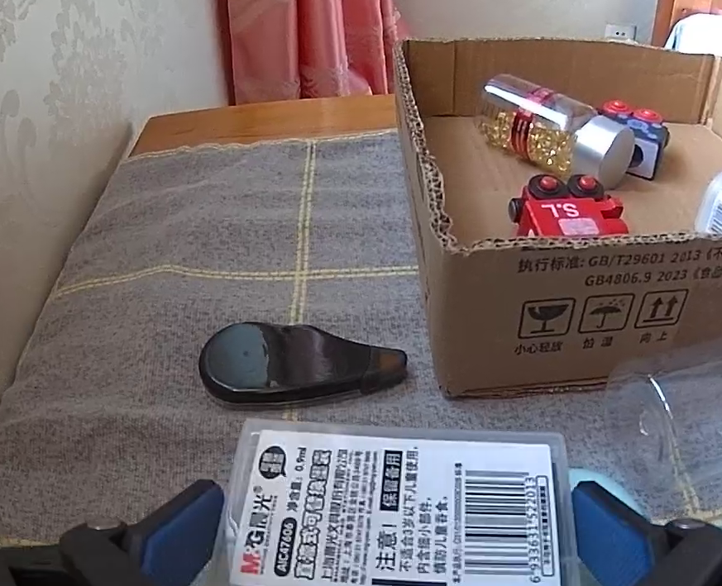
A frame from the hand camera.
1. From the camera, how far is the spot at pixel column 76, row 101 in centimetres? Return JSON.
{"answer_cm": 37.5}
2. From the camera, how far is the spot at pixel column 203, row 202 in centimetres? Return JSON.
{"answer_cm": 36.4}
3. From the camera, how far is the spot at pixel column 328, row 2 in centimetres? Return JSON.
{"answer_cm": 83.2}
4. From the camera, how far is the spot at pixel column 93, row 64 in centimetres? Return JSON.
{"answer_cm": 40.0}
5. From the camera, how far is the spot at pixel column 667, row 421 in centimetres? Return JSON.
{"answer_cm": 18.5}
